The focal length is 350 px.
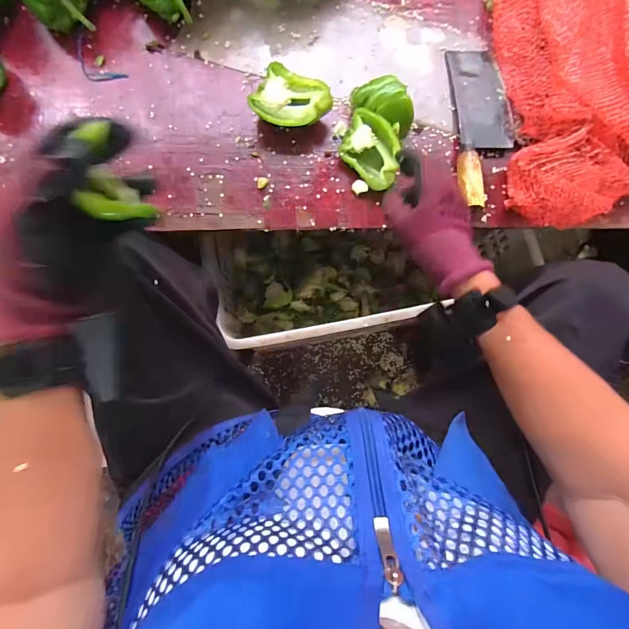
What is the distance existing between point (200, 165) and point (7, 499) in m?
0.415

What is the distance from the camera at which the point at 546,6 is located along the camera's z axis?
0.496 m

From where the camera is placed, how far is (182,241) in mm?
619

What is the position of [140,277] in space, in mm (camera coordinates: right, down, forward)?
(-184, -40, 365)

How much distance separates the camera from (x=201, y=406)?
395 mm

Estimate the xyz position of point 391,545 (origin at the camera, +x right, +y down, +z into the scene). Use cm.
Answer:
(4.0, 11.9, 18.9)

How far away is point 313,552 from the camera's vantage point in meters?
0.185

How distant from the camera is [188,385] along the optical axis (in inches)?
15.18

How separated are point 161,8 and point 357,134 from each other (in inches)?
13.42

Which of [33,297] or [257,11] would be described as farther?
[257,11]

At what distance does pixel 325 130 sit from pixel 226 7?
0.867 feet

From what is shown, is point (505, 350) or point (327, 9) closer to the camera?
point (505, 350)

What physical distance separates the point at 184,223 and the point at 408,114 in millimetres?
336

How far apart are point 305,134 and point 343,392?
0.541 metres

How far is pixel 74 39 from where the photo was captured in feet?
1.668

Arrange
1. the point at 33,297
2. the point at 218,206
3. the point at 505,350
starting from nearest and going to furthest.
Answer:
the point at 33,297 → the point at 505,350 → the point at 218,206

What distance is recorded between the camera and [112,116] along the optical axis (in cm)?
48.6

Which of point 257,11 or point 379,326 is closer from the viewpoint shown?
point 257,11

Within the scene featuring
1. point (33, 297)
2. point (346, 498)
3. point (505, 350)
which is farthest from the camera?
point (505, 350)

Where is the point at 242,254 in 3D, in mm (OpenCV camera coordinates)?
(-147, -123, 702)

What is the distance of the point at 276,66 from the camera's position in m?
0.439

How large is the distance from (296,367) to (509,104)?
2.058 feet

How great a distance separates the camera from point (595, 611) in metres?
0.157
